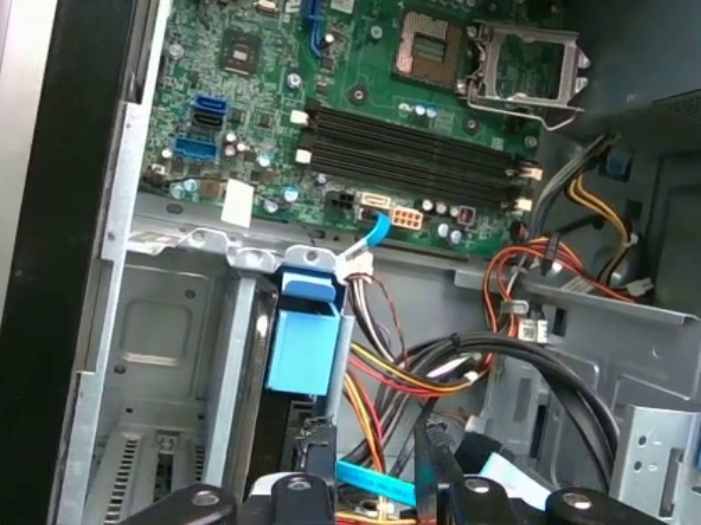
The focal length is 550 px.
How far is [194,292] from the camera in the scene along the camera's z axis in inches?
12.83

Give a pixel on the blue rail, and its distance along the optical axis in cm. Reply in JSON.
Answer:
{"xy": [308, 353], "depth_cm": 18.5}

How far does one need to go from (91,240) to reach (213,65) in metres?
0.19

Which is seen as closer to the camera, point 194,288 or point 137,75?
point 137,75

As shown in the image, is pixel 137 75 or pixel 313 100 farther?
pixel 313 100

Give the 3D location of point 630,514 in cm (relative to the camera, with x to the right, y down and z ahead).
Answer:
(5.1, 4.6, 10.2)

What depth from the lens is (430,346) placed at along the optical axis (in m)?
0.32

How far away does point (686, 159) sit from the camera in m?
0.39

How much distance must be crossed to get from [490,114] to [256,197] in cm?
16.1

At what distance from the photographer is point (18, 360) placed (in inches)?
5.66

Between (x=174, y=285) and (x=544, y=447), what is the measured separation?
27.1 cm

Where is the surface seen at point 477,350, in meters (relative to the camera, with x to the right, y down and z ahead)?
(0.071, 0.049, 0.310)

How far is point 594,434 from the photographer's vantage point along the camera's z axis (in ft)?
0.86

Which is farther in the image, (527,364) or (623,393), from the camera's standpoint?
(527,364)

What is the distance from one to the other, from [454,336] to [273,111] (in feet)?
0.54

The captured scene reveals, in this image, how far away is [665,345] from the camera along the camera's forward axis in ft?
0.82

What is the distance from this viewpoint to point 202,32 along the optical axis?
0.30 metres

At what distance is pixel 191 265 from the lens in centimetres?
32.3
